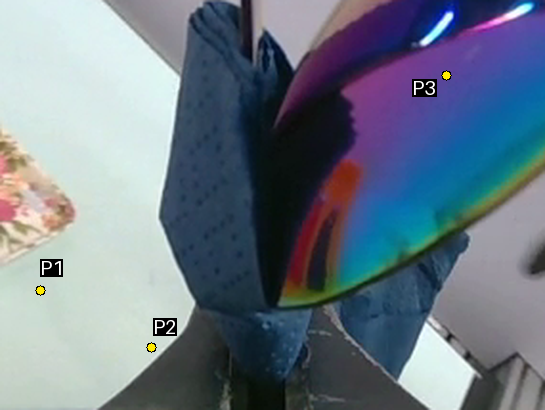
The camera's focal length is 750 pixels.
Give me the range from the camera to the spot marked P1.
Close to 56.6 centimeters.
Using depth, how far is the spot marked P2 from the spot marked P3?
Approximately 54.4 centimeters.
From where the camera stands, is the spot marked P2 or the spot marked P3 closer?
The spot marked P3, I think.
